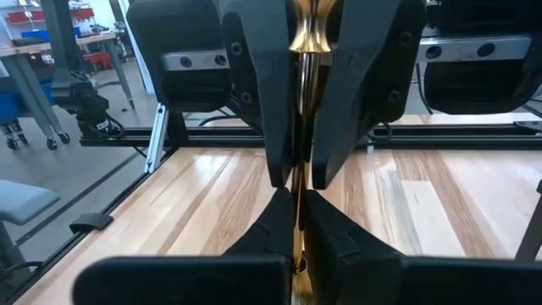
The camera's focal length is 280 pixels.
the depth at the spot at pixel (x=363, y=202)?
It's 392 millimetres away.

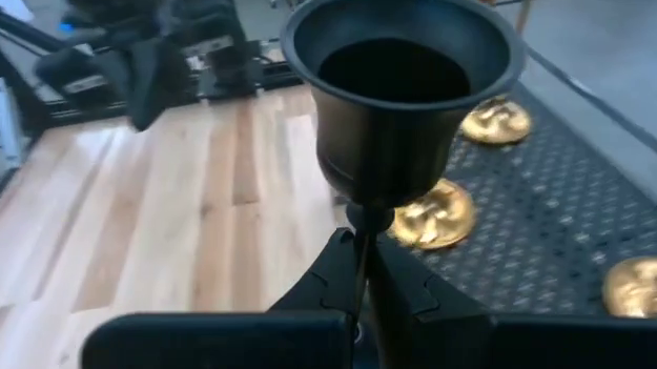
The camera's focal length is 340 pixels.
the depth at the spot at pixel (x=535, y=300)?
It's 197 millimetres away.

